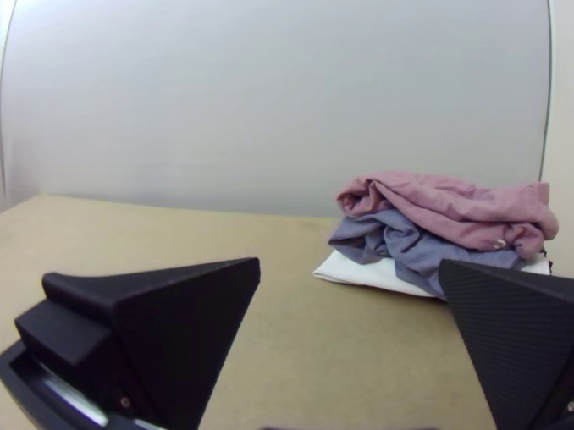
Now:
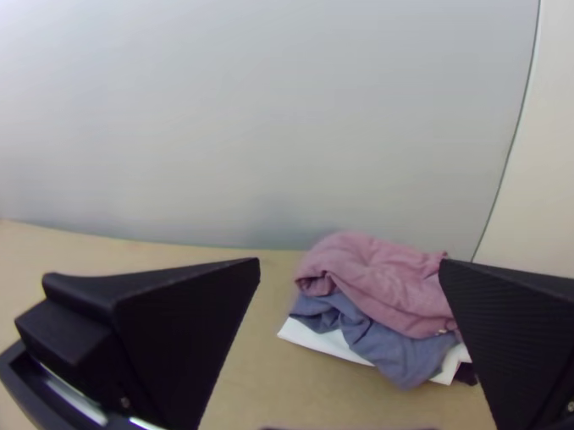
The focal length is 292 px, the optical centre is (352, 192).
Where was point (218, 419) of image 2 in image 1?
hidden
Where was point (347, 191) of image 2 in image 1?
[391, 163]
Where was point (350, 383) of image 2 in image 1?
[398, 320]
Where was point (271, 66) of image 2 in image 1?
[316, 43]
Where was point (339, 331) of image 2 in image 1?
[385, 259]
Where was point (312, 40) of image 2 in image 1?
[351, 21]
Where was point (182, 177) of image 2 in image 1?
[229, 145]
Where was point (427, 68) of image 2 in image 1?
[455, 45]
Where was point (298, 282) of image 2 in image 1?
[340, 200]
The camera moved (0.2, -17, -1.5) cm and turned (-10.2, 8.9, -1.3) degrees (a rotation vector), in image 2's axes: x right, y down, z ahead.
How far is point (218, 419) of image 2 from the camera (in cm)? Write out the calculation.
Same point in image 1: hidden, so can't triangulate
Depth ~ 24.0 cm
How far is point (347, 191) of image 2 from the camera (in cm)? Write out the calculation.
Same point in image 1: (391, 163)
Lens distortion: small
Without the rotation = (391, 163) rotated by (10.2, -8.9, 1.3) degrees = (347, 110)
Parallax in y = 110 - 191 = -81 px
Pixels from centre = 110 - 192 = -82 px
Depth = (focal length * move down - pixels from centre * move ahead) / parallax = (292 * (-17) - (-82) * (-1.5)) / (-81) = (-4964 - 123) / (-81) = -5087 / (-81) = 62.8 cm
